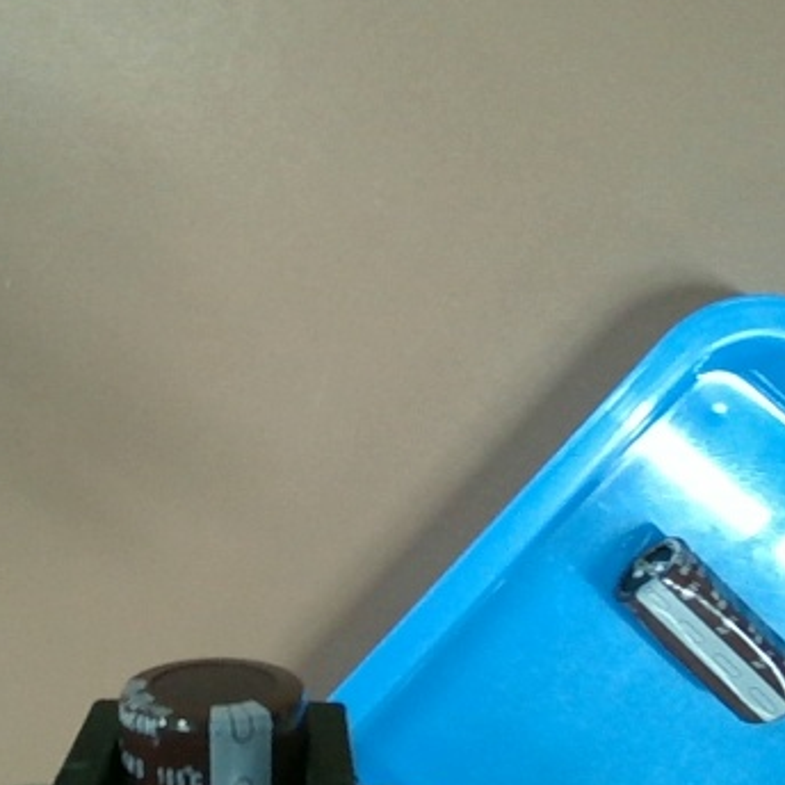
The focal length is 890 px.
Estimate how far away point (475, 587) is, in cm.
29.1
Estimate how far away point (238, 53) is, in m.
0.310
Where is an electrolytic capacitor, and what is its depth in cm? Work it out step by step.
Location: (758, 676)
Edge pixels: (684, 666), (745, 603)
Span in the image = √((745 − 684)² + (666 − 603)²) = 88 px
Physical span ≈ 2.8 cm
Distance = focal length × physical span ÷ span in the image = 890 × 2.8 ÷ 88 = 28.3 cm
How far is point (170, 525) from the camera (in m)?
0.335
